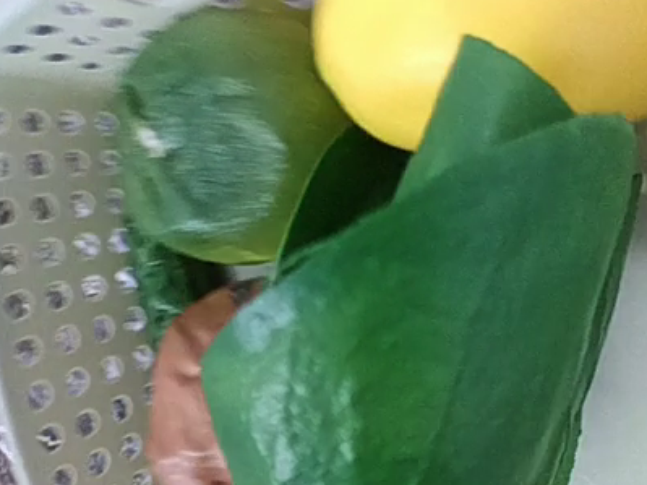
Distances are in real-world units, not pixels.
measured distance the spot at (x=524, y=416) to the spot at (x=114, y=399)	0.16 m.
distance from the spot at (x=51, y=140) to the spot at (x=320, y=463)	0.15 m.
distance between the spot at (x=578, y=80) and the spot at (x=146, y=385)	0.17 m.
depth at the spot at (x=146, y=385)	0.19 m.
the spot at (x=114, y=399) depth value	0.18 m.
